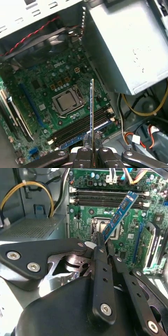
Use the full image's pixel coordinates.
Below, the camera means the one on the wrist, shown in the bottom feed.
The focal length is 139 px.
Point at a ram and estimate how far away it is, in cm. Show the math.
Position in the image: (119, 215)
Opposite edges: (104, 237), (134, 193)
Span in the image = sqrt((134 - 104)^2 + (237 - 193)^2) = 53 px
Actual span: about 5.7 cm
Distance = focal length * actual span / span in the image = 139 * 5.7 / 53 = 14.9 cm
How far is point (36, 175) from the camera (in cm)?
28.4
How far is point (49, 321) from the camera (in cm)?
5.7
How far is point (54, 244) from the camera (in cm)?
10.2
